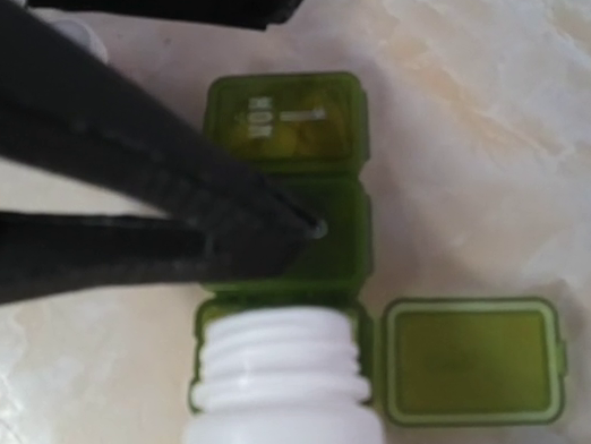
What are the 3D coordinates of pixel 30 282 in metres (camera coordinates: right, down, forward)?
(-0.043, 0.010, 0.088)

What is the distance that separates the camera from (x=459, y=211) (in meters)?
0.16

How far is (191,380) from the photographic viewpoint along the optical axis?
0.478ft

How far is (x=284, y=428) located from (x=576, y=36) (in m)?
0.16

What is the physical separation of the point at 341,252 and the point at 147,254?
5.1 centimetres

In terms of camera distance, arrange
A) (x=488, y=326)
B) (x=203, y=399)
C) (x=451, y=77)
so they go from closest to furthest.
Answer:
(x=203, y=399) → (x=488, y=326) → (x=451, y=77)

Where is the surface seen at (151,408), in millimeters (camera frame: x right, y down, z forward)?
(-38, 50, 147)

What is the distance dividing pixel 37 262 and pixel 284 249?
0.134 ft

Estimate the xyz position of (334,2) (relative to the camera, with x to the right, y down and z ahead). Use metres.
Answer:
(0.013, -0.073, 0.185)

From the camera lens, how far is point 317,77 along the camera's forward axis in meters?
0.15

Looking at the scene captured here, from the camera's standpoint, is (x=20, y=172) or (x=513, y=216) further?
(x=20, y=172)

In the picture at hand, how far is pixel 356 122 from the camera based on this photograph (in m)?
0.14

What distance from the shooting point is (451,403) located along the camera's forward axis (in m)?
0.12

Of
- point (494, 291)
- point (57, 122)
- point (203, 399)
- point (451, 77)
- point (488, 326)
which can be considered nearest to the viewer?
point (57, 122)

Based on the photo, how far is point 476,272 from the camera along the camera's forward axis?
0.495ft

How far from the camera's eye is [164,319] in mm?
155

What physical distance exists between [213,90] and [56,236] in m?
0.07

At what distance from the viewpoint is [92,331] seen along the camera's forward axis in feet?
0.51

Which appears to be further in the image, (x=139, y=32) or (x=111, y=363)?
(x=139, y=32)

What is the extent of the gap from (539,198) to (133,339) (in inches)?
4.71

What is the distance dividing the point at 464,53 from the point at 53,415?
0.532 feet

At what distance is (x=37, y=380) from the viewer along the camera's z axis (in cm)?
15.2

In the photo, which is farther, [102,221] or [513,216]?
[513,216]
